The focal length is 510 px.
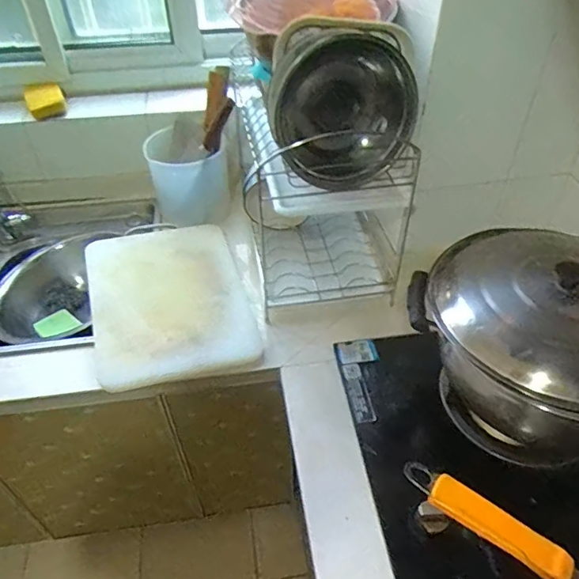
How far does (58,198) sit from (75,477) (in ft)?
2.06

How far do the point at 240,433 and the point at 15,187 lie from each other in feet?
2.59

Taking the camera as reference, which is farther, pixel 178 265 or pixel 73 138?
pixel 73 138

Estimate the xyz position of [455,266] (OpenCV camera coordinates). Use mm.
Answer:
(227, -31, 704)

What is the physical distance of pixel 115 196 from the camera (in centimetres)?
123.5

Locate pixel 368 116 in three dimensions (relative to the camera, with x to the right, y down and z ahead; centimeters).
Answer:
(12.1, -26.3, 78.2)

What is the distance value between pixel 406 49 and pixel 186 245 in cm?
54.8

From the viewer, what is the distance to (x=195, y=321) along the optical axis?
2.961 feet

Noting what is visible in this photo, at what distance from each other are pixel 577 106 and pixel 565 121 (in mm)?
27

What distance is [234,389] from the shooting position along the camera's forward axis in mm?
947

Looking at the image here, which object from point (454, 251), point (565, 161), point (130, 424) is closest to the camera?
point (454, 251)

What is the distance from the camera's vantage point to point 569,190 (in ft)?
2.88

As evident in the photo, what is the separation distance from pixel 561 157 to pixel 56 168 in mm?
1086

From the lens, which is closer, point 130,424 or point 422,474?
point 422,474

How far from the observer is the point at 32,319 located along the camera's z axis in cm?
105.9

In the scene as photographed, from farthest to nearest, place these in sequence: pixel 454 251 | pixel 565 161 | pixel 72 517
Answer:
pixel 72 517 → pixel 565 161 → pixel 454 251

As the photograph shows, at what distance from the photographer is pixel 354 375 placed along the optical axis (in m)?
0.82

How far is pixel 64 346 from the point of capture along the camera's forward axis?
893mm

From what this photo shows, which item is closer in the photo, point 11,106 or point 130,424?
point 130,424

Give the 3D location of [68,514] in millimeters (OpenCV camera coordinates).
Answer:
(-530, 540, 1233)

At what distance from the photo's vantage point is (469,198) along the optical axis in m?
0.88

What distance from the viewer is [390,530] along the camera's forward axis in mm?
806

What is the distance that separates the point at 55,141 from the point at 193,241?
0.43 m
